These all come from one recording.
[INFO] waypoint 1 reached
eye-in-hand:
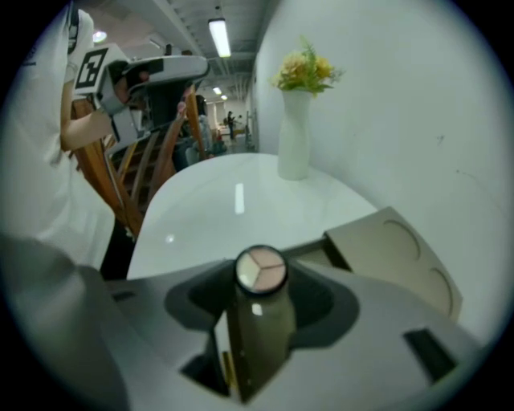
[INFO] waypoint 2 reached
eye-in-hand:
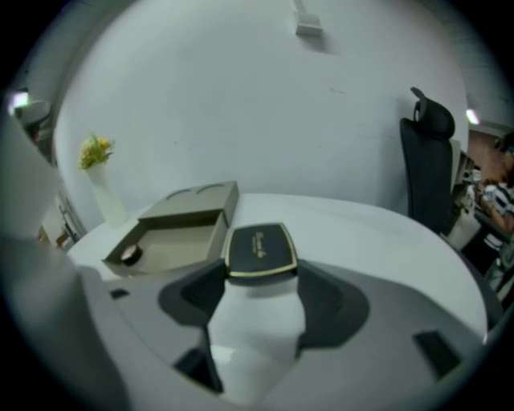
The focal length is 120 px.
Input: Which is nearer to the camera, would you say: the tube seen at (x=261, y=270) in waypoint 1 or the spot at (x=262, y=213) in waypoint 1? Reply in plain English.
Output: The tube seen at (x=261, y=270) in waypoint 1 is the nearer one.
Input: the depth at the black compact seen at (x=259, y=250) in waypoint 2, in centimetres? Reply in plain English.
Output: About 10.0 centimeters from the camera.
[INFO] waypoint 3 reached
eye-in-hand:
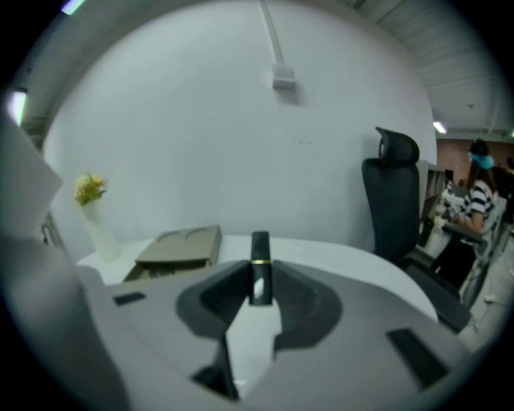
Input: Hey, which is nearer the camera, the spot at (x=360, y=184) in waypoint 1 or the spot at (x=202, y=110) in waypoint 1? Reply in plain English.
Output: Going with the spot at (x=360, y=184) in waypoint 1.
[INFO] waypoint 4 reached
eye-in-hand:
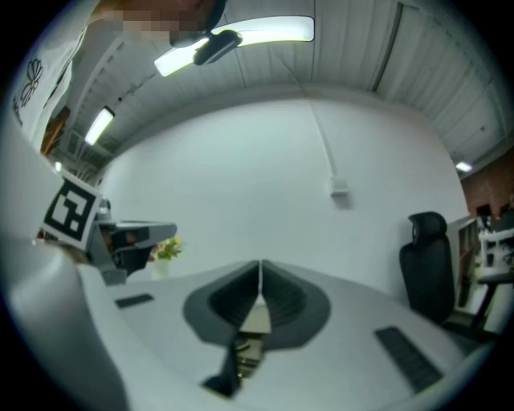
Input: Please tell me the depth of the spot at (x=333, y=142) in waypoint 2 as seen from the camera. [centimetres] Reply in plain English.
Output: I'd say 35.3 centimeters.
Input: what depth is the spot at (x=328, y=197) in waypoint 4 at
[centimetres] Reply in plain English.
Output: That's 56.4 centimeters.
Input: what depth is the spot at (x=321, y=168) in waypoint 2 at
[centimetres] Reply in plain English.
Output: Somewhere near 39.3 centimeters.
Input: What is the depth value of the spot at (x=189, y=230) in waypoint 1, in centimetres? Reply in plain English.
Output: The spot at (x=189, y=230) in waypoint 1 sits about 20.7 centimeters away.
